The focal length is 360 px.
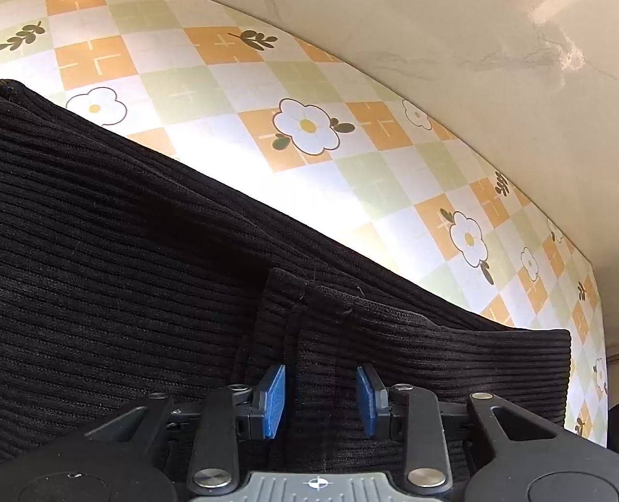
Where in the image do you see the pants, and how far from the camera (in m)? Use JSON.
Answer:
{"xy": [131, 272], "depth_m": 0.150}

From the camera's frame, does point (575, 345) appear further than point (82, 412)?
Yes

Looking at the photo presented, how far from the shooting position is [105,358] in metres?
0.134

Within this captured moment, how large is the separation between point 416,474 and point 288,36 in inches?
14.46

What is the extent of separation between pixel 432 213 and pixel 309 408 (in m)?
0.219

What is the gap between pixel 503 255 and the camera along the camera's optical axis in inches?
13.15

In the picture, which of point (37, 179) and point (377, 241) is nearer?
point (37, 179)

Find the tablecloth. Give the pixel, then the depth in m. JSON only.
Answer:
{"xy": [374, 184], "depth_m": 0.285}

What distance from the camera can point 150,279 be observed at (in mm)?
154

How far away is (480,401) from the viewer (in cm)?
8.4

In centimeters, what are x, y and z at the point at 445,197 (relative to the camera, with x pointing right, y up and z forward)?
(12.6, 5.2, 32.0)

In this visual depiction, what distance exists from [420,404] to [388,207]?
0.696 feet

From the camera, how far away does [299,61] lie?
1.006 ft

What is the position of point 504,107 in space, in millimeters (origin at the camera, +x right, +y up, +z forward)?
(195, 152, 311)

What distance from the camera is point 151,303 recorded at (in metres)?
0.152

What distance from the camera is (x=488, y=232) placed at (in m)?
0.335

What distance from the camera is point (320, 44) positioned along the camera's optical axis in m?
0.319

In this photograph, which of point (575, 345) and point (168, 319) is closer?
point (168, 319)

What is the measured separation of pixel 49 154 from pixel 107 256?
59mm
